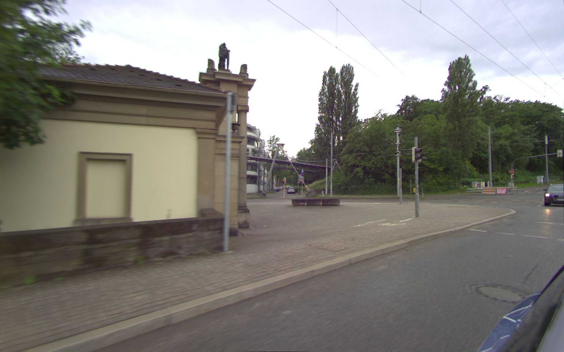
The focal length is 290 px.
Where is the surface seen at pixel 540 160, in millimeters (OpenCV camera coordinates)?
(65736, -2814, 73210)

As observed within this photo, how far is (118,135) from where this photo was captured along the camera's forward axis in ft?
24.4

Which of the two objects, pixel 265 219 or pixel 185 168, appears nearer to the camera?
pixel 185 168

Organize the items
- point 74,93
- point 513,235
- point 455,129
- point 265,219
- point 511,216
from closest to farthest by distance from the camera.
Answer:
point 74,93
point 513,235
point 511,216
point 265,219
point 455,129

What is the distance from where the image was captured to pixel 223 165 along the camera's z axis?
1371 cm

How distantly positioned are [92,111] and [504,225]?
12.5 metres

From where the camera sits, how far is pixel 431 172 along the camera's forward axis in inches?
1933

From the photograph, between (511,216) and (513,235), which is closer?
(513,235)

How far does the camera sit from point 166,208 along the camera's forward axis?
771 centimetres

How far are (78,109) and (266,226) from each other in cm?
1148

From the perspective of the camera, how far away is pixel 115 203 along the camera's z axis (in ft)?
24.6

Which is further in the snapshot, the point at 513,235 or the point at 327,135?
the point at 327,135

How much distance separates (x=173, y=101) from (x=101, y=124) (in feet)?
6.04

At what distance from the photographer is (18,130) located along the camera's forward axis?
5.96 m

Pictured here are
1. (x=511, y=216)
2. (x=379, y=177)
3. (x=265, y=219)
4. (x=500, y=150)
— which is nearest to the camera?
(x=511, y=216)

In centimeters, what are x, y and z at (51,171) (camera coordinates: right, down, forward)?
(-541, -3, 696)

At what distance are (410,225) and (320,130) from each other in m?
65.8

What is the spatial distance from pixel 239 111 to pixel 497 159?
6519 cm

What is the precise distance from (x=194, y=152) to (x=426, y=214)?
10261mm

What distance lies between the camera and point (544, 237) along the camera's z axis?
23.6 ft

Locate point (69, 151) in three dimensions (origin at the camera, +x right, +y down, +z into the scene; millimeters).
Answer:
(-5088, -495, 7094)

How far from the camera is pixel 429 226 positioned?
27.9ft

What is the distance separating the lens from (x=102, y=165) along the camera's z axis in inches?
293
